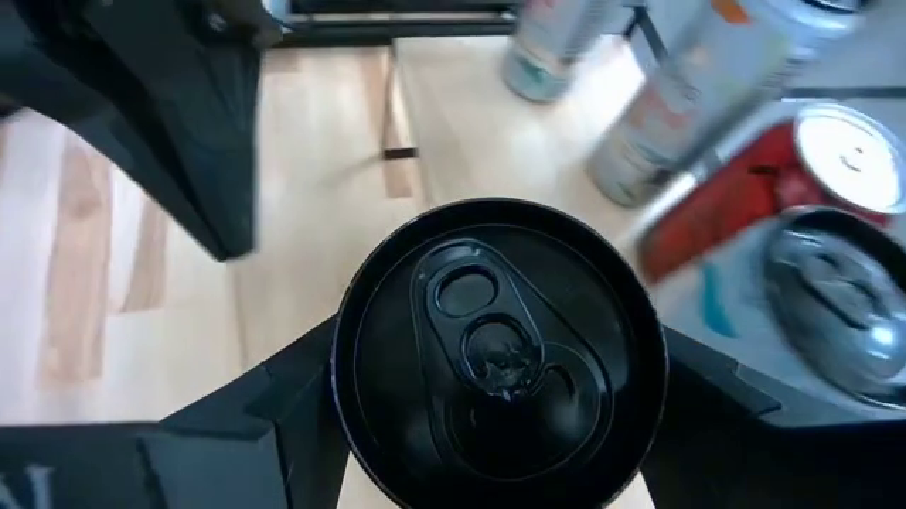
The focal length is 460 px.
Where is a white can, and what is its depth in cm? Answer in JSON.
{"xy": [750, 41], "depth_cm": 19.3}
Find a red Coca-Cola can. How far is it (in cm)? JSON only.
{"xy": [823, 160], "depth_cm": 18.6}
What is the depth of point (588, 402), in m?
0.07
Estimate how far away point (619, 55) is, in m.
0.37
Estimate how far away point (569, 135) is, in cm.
33.1
